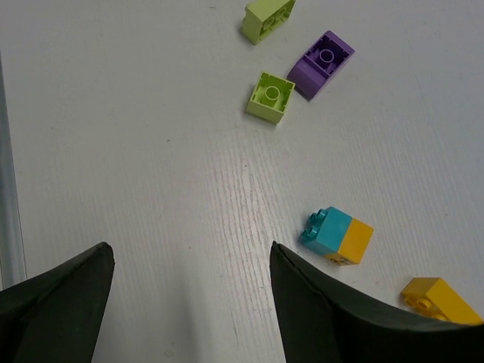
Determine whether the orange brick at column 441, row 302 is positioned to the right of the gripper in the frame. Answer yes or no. yes
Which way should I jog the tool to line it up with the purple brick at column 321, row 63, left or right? That's right.
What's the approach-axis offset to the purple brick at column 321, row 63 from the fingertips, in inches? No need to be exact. About 9 in, forward only.
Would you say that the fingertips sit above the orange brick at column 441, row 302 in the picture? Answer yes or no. Yes.
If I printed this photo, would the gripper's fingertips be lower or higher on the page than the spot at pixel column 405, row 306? In the photo, the gripper's fingertips appear higher than the spot at pixel column 405, row 306.
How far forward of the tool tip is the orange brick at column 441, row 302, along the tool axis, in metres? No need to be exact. Roughly 0.03 m ahead of the tips.
